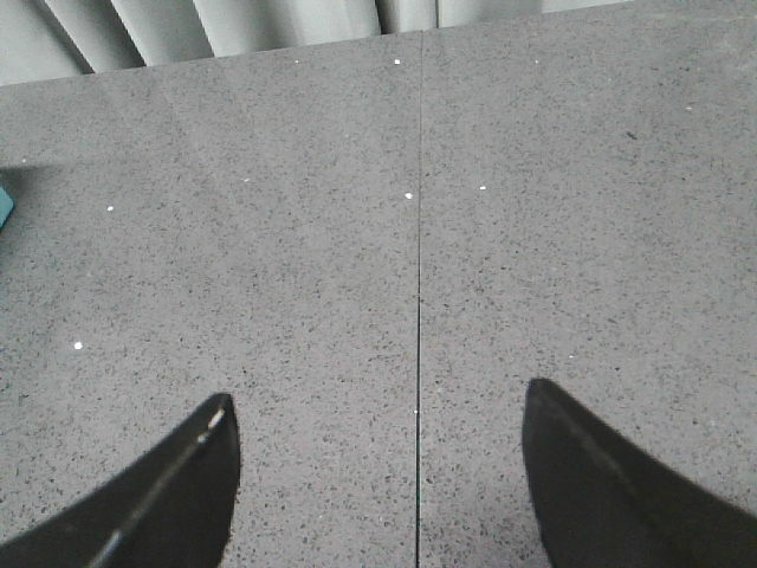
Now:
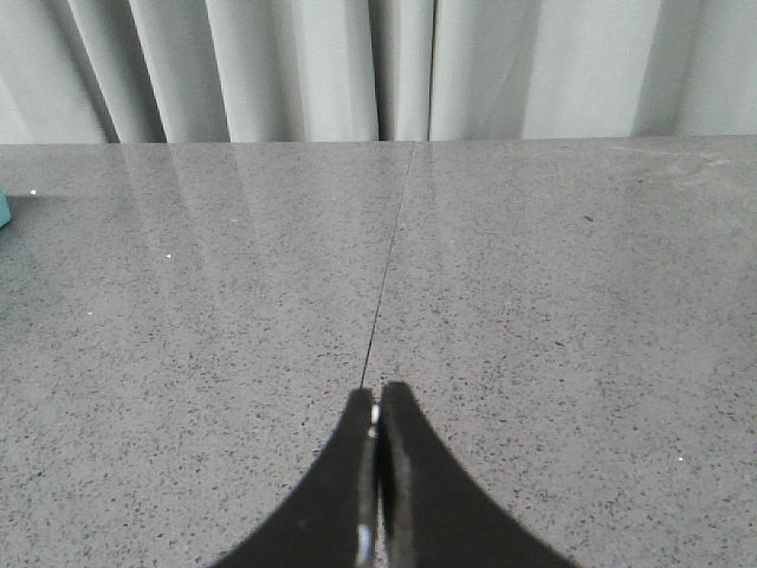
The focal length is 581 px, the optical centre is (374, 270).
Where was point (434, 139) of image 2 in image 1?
[444, 24]
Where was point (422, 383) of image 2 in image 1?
[478, 386]
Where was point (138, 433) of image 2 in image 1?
hidden
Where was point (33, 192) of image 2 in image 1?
[24, 160]
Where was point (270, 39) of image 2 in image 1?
out of view
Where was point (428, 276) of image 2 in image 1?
[465, 240]
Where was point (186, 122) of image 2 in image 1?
[160, 38]
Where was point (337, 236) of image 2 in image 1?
[360, 191]
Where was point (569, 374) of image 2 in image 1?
[625, 360]
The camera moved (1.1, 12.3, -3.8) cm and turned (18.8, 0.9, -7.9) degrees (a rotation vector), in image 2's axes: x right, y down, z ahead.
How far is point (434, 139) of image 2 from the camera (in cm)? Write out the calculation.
In image 1: (444, 24)
Lens distortion: small
Corrected for the turn = (444, 24) rotated by (-18.8, -0.9, 7.9) degrees = (448, 238)
Parallax in y = 238 - 139 = 99 px
Pixels from centre = 238 - 270 = -32 px
Depth = (focal length * move down - pixels from centre * move ahead) / parallax = (581 * 12.3 - (-32) * (-3.8)) / 99 = (7146.3 - 121.6) / 99 = 7024.7 / 99 = 71.0 cm
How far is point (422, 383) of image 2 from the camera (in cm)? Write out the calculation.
In image 1: (478, 386)
Lens distortion: small
Corrected for the turn = (478, 386) rotated by (-18.8, -0.9, 7.9) degrees = (449, 621)
Parallax in y = 621 - 383 = 238 px
Pixels from centre = 621 - 270 = 351 px
Depth = (focal length * move down - pixels from centre * move ahead) / parallax = (581 * 12.3 - 351 * (-3.8)) / 238 = (7146.3 - (-1333.8)) / 238 = 8480.1 / 238 = 35.6 cm
